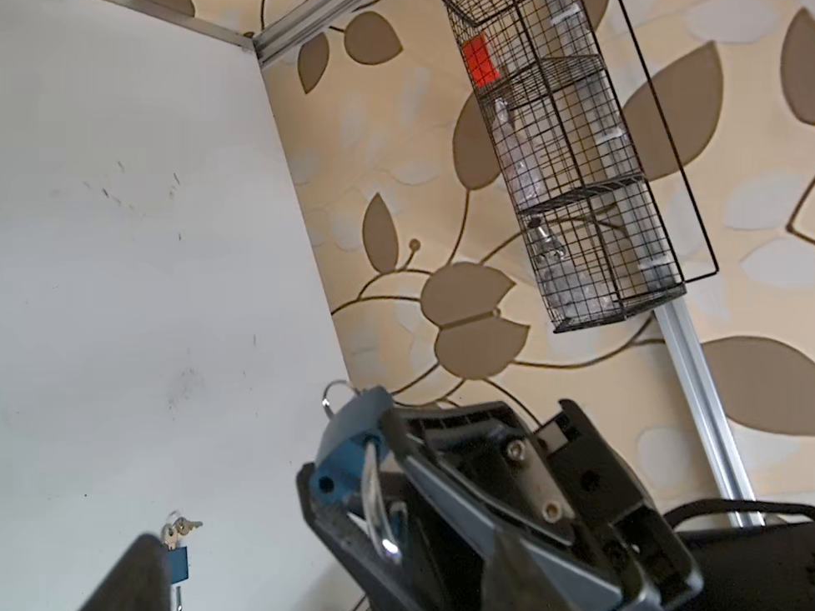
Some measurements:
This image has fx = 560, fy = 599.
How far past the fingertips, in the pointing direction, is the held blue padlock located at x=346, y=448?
Approx. 4.7 centimetres.
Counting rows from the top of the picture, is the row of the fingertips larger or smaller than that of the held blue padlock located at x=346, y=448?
Larger.
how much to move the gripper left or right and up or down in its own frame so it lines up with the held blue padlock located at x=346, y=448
Right: 0.5 centimetres / down: 2.2 centimetres.
